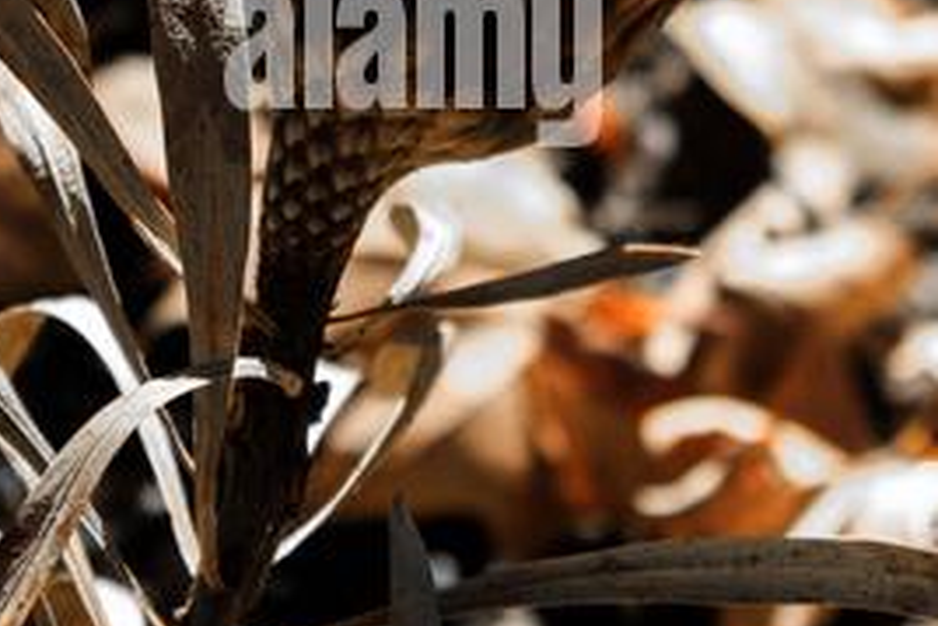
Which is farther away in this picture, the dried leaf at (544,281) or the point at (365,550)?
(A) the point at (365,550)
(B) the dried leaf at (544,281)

(A) the point at (365,550)

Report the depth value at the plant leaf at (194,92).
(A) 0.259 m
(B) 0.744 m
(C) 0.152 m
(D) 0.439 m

(D) 0.439 m

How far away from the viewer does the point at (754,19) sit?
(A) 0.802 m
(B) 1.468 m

(A) 0.802 m

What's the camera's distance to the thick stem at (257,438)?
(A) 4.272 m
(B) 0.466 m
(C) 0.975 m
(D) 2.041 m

(B) 0.466 m

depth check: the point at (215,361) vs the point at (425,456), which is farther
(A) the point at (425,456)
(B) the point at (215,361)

(A) the point at (425,456)

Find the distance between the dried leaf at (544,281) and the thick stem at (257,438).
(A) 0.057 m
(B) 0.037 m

(B) 0.037 m

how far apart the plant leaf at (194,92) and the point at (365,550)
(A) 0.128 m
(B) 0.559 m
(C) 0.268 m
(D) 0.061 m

(C) 0.268 m

